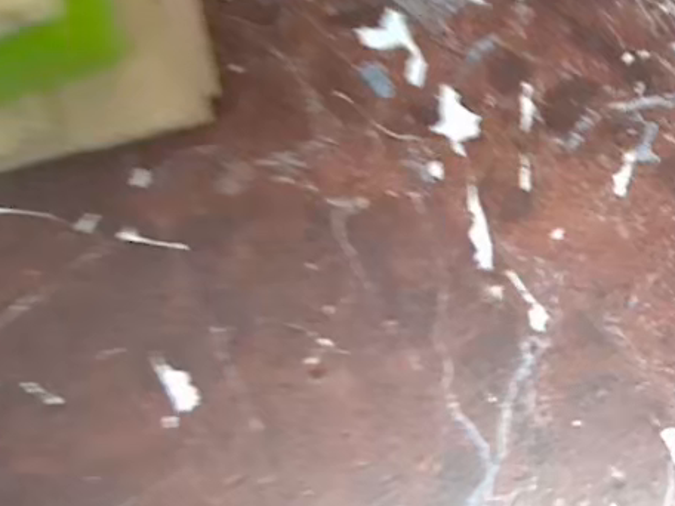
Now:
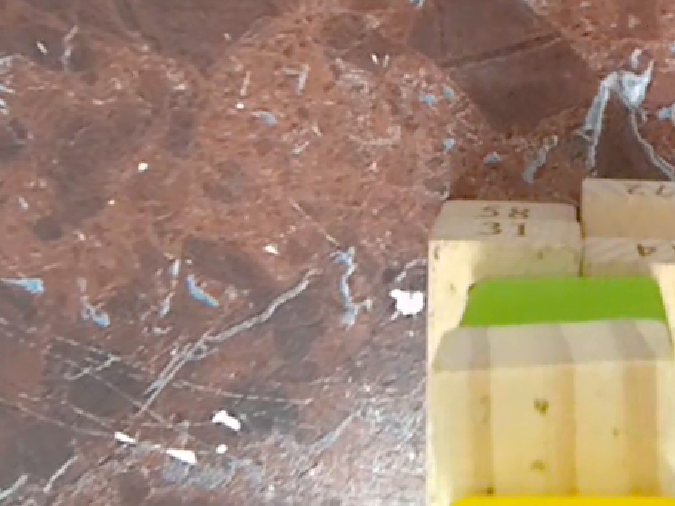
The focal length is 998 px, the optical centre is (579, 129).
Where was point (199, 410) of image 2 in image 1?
out of view
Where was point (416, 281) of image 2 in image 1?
out of view
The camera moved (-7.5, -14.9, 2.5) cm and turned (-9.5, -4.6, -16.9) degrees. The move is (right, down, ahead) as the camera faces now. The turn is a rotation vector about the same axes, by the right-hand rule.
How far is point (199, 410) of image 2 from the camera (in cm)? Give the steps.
Same point in image 1: out of view, so can't triangulate
Estimated depth ~ 19.5 cm
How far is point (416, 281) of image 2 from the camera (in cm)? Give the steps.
Same point in image 1: out of view, so can't triangulate
Estimated depth ~ 19.1 cm
